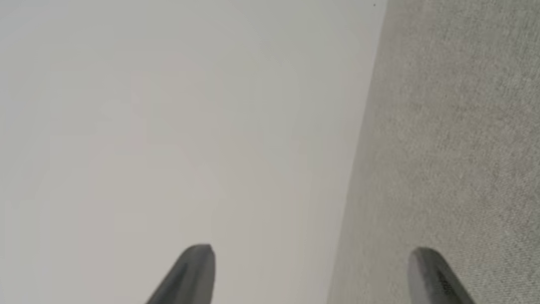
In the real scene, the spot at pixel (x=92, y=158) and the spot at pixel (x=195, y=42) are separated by 19 centimetres, point to point.
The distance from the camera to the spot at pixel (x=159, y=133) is 63 centimetres.
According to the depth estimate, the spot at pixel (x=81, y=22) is 58 centimetres from the camera.
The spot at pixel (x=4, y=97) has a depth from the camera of 60 centimetres.
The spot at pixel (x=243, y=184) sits 64 centimetres from the camera.
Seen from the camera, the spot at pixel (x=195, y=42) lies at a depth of 60 centimetres.
